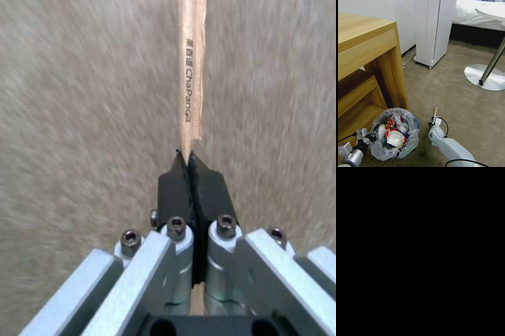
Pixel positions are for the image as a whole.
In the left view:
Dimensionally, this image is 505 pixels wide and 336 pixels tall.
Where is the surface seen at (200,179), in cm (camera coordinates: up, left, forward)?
(-0.4, -1.6, 11.7)

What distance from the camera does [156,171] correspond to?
182mm

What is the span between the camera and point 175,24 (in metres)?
0.22

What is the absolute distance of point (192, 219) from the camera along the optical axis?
9.9cm

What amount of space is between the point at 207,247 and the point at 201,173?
0.04 meters

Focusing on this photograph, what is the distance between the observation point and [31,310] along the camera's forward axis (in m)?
0.17

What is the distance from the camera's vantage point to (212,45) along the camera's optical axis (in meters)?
0.20

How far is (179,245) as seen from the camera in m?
0.09

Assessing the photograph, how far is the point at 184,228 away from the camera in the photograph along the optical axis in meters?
0.09

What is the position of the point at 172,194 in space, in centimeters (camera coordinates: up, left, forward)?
(-0.9, -0.2, 11.1)

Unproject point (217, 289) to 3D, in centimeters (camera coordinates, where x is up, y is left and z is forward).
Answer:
(-3.8, -2.1, 9.5)

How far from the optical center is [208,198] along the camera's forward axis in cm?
10.6

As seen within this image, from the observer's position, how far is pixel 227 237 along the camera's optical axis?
8.9 cm
